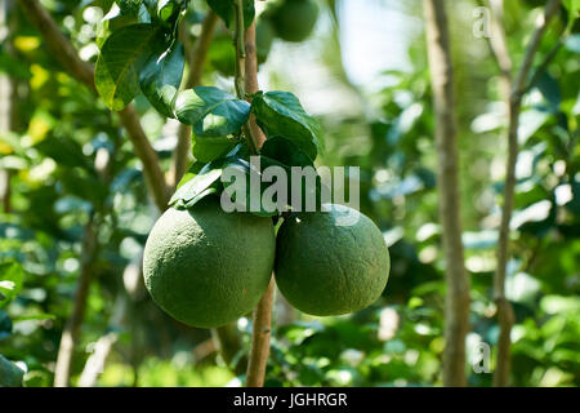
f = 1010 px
Would the green pomelo fruit at (209, 263) make it through a 270 millimetres-wide passage? Return a boolean.

True

If you measured the green leaf at (123, 63) with a tape, what would you get along its longest side? Answer in a sentence.

Lengthwise, the green leaf at (123, 63) comes in at around 101 millimetres.

